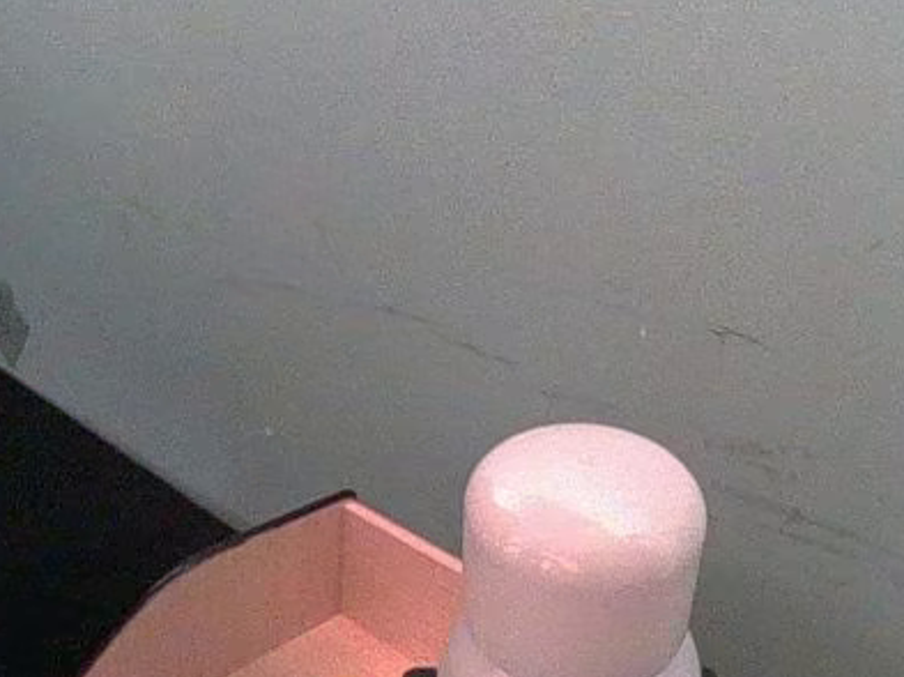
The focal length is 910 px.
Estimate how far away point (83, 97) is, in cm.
56.3
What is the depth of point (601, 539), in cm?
11.5
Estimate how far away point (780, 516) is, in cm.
33.6
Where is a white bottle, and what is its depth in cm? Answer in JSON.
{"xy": [571, 668], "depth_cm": 12.2}
